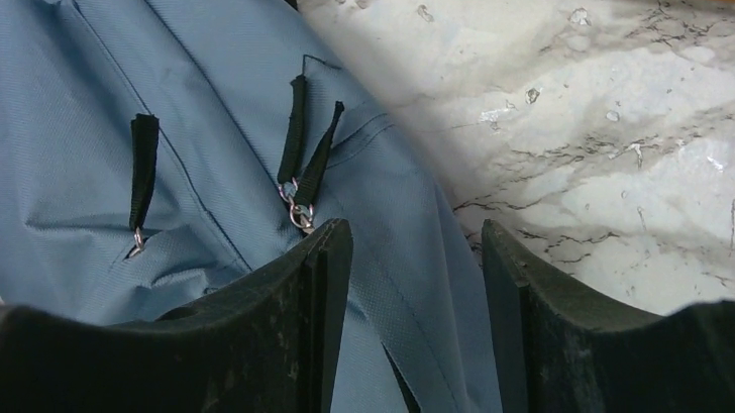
The fingertips would draw even with the bag @ (152, 38) after a forward move of 99mm.
To be in line with the bag @ (152, 38), the fingertips should slide 125mm to the left.
